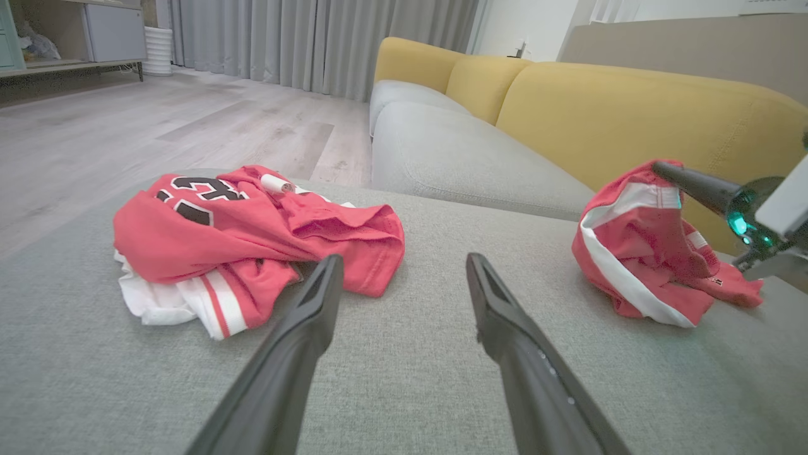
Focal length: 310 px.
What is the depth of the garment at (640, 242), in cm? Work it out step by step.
Physical span ~ 15.0 cm
Edge pixels: (596, 194), (704, 312)
Span in pixels = sqrt((704 - 596)**2 + (312 - 194)**2) = 160 px
Depth = focal length * physical span / span in pixels = 310 * 15.0 / 160 = 29.1 cm
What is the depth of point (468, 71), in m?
2.109
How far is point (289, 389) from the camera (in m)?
0.063
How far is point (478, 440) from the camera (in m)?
0.167
